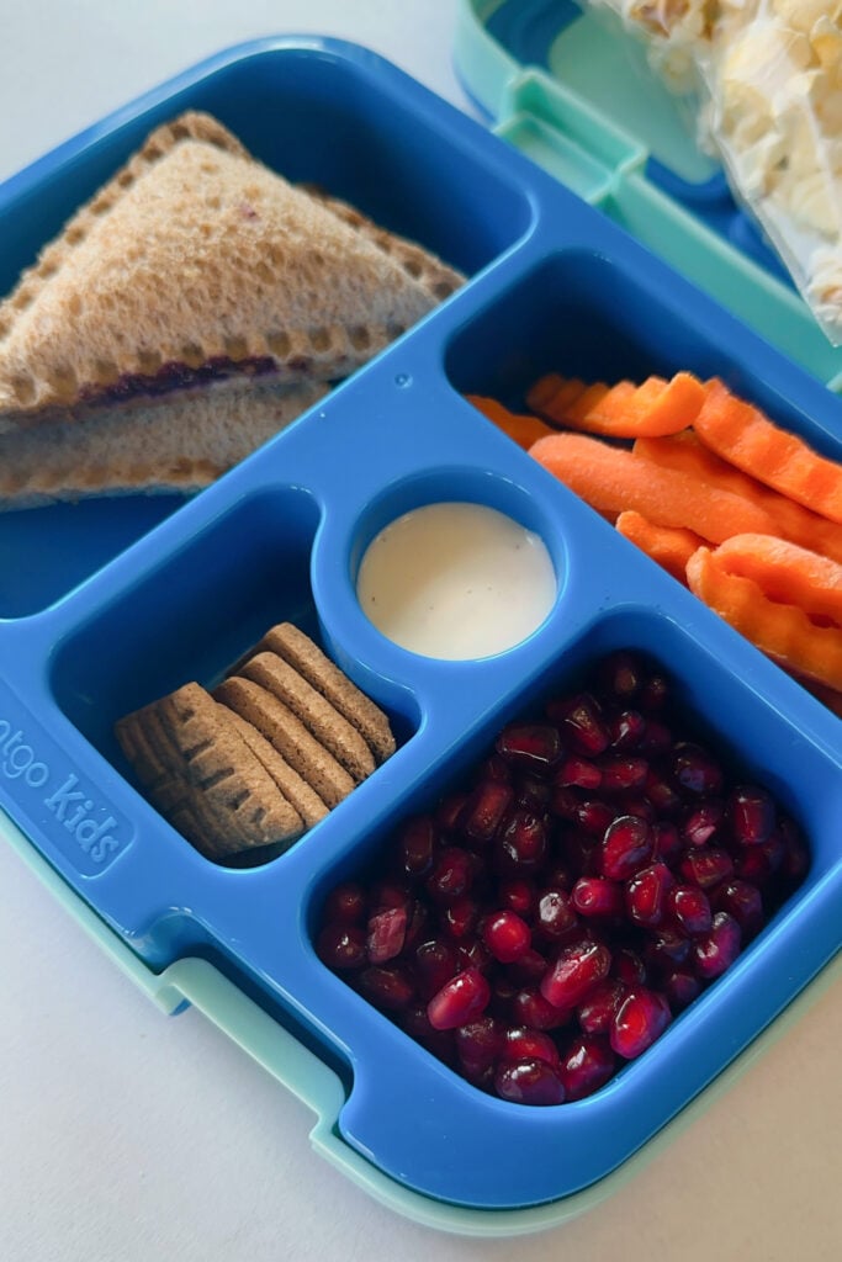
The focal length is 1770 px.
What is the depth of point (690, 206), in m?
0.382
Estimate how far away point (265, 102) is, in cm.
39.0
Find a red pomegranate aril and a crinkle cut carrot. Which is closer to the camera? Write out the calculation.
Red pomegranate aril: at (639, 1021), depth ≈ 29.9 cm
Crinkle cut carrot: at (645, 488), depth ≈ 34.4 cm
Comparison: 29.9 < 34.4
Closer: red pomegranate aril
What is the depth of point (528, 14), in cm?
39.7
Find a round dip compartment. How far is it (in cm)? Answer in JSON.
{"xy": [457, 579], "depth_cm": 34.3}
